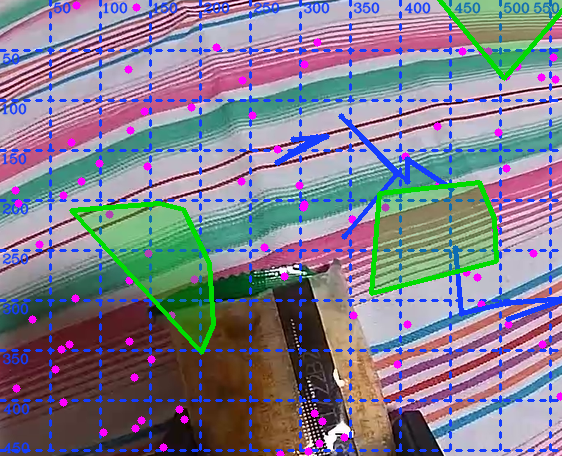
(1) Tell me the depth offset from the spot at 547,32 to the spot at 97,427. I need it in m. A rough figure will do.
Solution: -0.09 meters.
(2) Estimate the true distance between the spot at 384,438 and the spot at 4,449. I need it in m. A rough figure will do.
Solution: 0.14 meters.
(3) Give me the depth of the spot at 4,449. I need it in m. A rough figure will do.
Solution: 0.13 meters.
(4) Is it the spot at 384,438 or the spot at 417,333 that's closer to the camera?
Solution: The spot at 384,438.
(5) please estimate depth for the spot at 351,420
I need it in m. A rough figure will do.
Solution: 0.10 meters.
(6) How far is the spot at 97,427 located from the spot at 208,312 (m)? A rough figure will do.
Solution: 0.07 meters.
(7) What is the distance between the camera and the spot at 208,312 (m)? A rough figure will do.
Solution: 0.11 meters.
